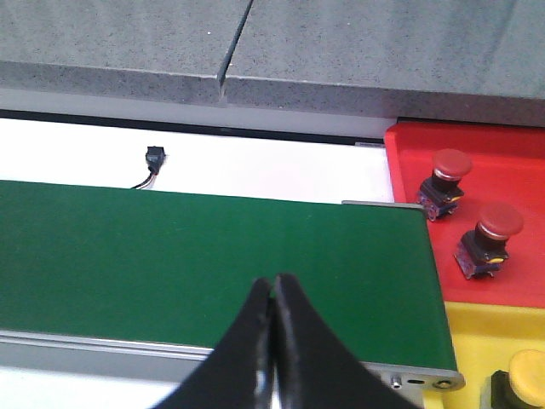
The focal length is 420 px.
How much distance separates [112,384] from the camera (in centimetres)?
35.0

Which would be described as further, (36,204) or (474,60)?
(474,60)

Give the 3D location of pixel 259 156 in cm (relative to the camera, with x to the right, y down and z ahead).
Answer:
(-1.4, -5.0, 54.6)

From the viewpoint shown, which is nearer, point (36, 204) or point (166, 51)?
point (36, 204)

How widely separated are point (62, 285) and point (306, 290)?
7.60 inches

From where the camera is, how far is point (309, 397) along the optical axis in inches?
2.42

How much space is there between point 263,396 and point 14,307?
12.82 inches

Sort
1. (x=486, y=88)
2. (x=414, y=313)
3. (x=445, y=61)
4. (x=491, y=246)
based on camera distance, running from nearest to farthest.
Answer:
(x=414, y=313), (x=491, y=246), (x=486, y=88), (x=445, y=61)

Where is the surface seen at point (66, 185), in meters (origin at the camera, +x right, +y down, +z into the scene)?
(-0.196, -0.009, 0.407)

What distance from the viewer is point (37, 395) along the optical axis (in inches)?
13.47

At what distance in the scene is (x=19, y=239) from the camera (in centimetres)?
36.4

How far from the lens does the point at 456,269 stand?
428 mm

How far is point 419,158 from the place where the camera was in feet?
1.783

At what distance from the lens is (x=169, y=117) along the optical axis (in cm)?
57.3

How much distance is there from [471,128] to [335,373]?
52.4 cm

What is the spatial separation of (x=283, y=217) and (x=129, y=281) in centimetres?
14.1

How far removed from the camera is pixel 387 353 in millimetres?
299
